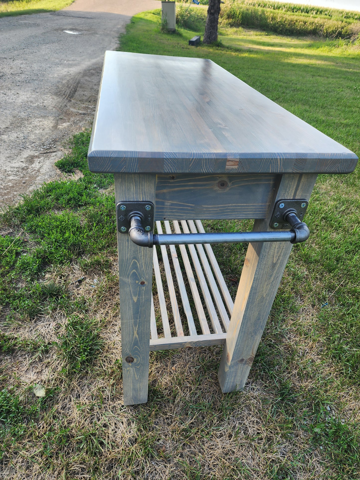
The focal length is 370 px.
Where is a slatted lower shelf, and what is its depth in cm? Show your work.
Pixel: (188, 293)
Opposite edges: (182, 220), (192, 346)
Apparent size = sqrt((192 - 182)^2 + (346 - 220)^2) = 126 px
True size ≈ 52.8 cm
Distance from the camera = focal length * true size / apparent size = 370 * 52.8 / 126 = 155.0 cm
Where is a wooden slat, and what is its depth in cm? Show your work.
Pixel: (170, 286)
Opposite edges: (158, 221), (180, 335)
Apparent size = sqrt((180 - 158)^2 + (335 - 221)^2) = 116 px
True size ≈ 47.3 cm
Distance from the camera = focal length * true size / apparent size = 370 * 47.3 / 116 = 150.9 cm
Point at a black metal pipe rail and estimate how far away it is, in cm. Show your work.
Pixel: (223, 237)
Opposite edges: (130, 237), (308, 232)
Apparent size = sqrt((308 - 130)^2 + (237 - 232)^2) = 178 px
True size ≈ 38.7 cm
Distance from the camera = focal length * true size / apparent size = 370 * 38.7 / 178 = 80.4 cm
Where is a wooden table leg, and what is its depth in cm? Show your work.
Pixel: (135, 293)
Opposite edges: (133, 175), (135, 404)
Apparent size = sqrt((135 - 133)^2 + (404 - 175)^2) = 229 px
True size ≈ 58.5 cm
Distance from the camera = focal length * true size / apparent size = 370 * 58.5 / 229 = 94.5 cm
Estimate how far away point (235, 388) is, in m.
1.27
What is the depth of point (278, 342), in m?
1.47
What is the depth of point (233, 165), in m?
0.75
